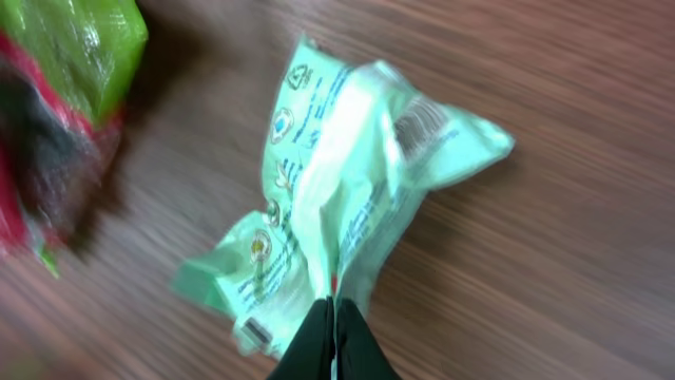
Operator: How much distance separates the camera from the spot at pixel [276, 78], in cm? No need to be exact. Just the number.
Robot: 15
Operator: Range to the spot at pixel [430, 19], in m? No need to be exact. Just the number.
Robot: 0.13
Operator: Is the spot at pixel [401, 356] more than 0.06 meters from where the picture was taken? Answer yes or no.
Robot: yes
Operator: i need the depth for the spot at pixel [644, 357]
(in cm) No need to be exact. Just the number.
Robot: 12
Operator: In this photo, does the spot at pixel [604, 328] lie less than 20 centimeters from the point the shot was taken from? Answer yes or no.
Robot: yes
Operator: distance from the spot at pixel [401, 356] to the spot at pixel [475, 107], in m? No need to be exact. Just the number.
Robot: 0.11
